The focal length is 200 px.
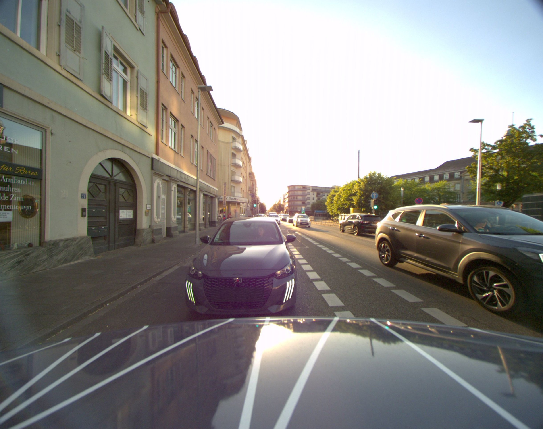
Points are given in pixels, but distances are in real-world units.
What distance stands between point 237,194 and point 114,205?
30.6 m

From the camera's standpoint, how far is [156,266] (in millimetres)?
5935

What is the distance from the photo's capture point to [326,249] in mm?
8912

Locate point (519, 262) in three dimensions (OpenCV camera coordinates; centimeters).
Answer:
(323, 62, 270)

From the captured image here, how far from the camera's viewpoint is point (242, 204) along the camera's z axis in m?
43.8

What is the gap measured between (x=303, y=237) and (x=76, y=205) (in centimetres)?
1104

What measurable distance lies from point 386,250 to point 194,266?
4.96 metres

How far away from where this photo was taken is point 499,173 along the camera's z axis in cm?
1502

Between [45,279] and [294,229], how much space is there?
1734 centimetres

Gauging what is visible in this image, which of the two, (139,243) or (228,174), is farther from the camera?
(228,174)

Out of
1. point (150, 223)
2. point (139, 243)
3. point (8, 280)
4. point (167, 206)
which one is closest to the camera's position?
point (8, 280)

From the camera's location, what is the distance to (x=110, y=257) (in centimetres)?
670

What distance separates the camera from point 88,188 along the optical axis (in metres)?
6.15

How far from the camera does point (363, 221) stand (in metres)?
13.7

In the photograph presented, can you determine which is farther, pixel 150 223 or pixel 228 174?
pixel 228 174

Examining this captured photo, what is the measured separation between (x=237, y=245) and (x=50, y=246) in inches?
178

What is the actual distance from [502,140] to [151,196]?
23012 millimetres

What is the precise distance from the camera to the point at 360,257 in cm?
747

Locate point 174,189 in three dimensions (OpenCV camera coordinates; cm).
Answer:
(-530, -137, 1098)

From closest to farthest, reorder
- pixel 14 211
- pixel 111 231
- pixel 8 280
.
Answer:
pixel 8 280
pixel 14 211
pixel 111 231

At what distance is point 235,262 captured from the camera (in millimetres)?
3125

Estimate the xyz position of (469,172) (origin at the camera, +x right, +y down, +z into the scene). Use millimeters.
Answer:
(15821, -3317, 16535)
